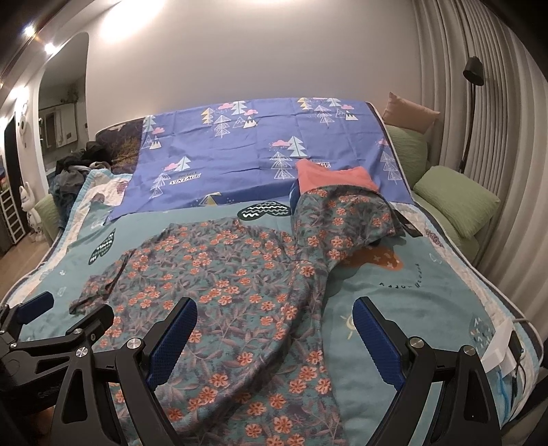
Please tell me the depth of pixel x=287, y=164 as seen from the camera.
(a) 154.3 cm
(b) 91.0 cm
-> (b)
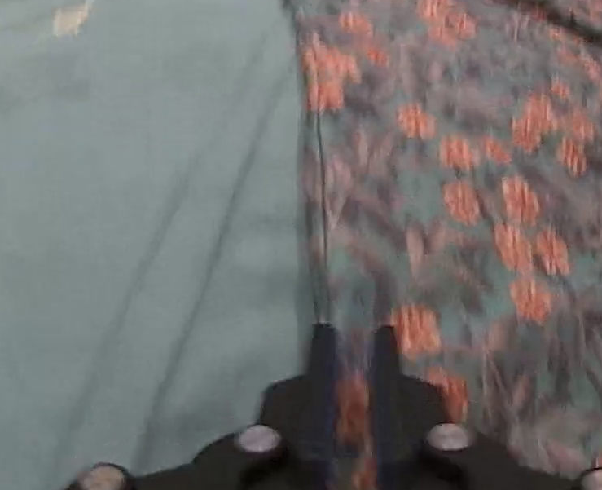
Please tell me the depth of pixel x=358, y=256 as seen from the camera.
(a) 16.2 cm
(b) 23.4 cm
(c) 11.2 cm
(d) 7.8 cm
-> (a)
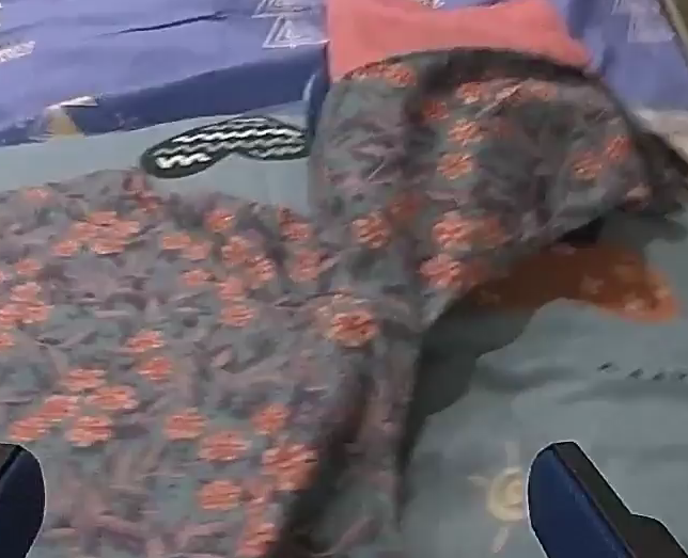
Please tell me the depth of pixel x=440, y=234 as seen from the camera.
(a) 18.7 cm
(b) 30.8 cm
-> (b)
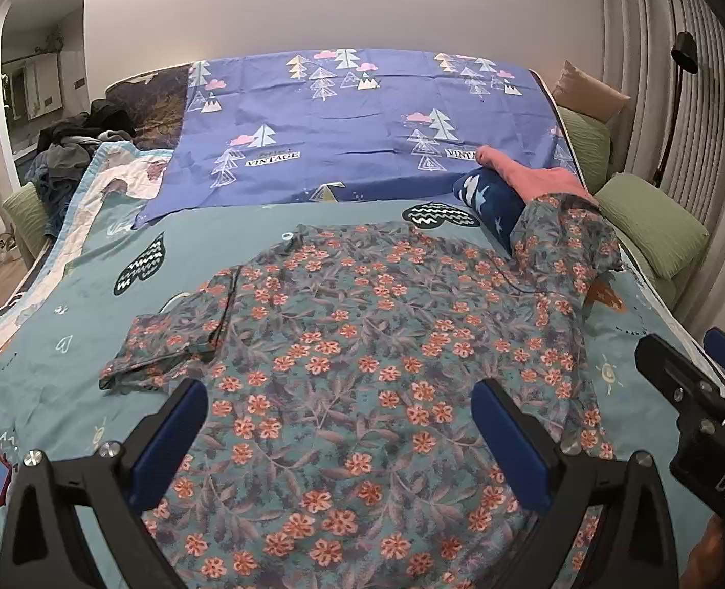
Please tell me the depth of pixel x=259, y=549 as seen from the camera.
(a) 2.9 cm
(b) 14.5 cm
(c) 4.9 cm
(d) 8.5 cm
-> (b)
